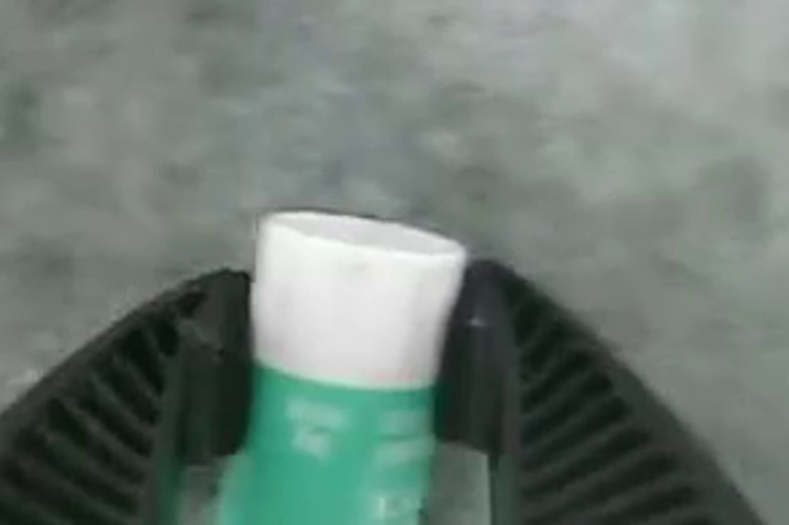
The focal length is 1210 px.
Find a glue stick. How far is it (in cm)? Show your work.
Position in the image: (321, 499)
Edges: (225, 479), (422, 509)
Size in pixels = √((422 - 225)² + (509 - 479)²) = 199 px
Real size ≈ 2.0 cm
Distance = focal length × real size / size in pixels = 1210 × 2.0 / 199 = 12.2 cm
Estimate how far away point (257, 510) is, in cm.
11.7
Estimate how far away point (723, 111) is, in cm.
11.8
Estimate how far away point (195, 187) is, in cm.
13.1
